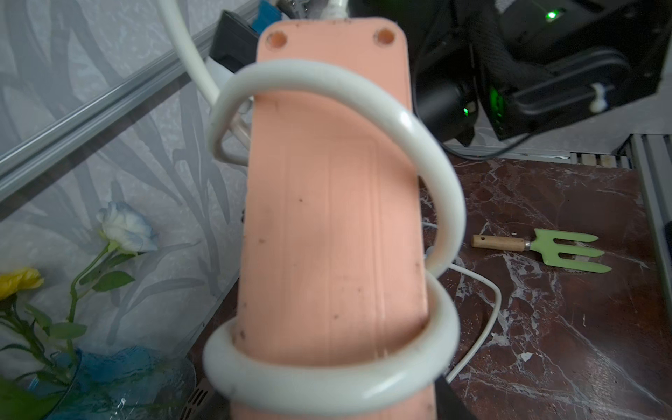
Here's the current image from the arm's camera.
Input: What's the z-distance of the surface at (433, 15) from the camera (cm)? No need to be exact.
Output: 12 cm
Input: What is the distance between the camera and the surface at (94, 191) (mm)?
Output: 361 mm
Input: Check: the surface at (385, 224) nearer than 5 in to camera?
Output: Yes
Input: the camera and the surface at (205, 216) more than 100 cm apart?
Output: No
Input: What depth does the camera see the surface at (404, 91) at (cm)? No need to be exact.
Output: 7 cm
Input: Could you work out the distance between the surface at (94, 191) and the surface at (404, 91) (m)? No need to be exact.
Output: 0.49 m
